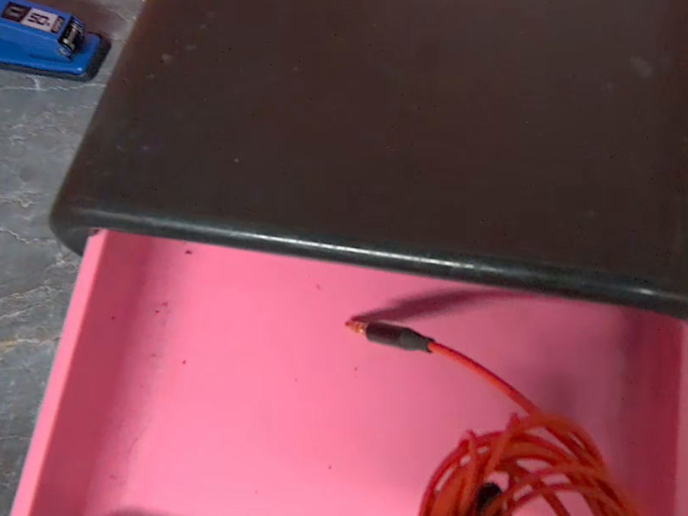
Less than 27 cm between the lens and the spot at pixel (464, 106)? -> Yes
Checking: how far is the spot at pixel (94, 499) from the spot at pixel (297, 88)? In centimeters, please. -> That's roughly 13.0 cm.
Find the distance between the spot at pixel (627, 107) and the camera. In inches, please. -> The spot at pixel (627, 107) sits about 5.1 in away.
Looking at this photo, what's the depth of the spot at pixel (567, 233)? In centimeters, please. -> Approximately 12.3 cm.
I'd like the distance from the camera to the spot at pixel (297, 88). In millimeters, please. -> It's about 156 mm away.
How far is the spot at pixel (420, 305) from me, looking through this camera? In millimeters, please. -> It's roughly 178 mm from the lens.
